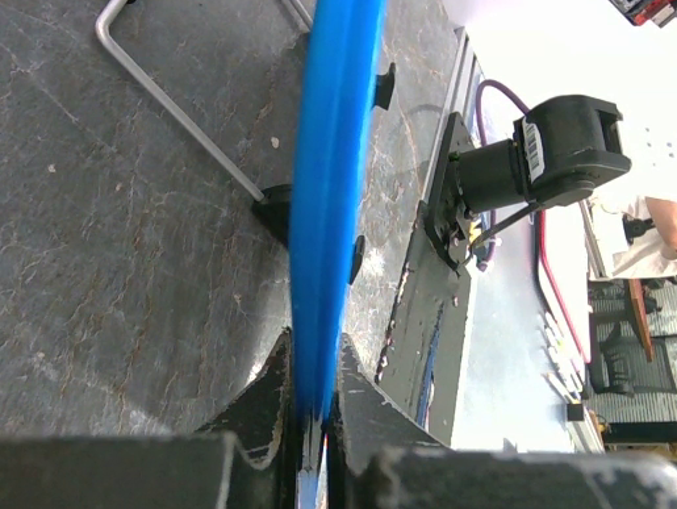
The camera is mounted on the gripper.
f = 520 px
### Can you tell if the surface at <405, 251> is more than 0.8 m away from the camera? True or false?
False

